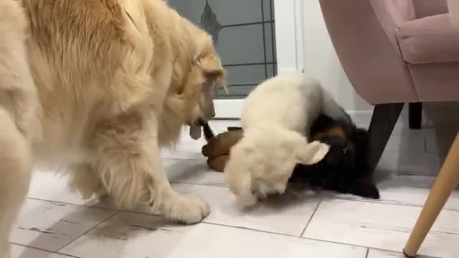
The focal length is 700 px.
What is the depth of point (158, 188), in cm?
159.9
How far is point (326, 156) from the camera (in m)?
1.653
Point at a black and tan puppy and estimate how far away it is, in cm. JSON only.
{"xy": [340, 160], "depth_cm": 165.0}
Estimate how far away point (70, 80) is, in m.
1.475
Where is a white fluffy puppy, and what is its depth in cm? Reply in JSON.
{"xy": [277, 135], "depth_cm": 159.2}
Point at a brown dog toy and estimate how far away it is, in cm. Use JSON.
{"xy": [219, 146], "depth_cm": 193.6}
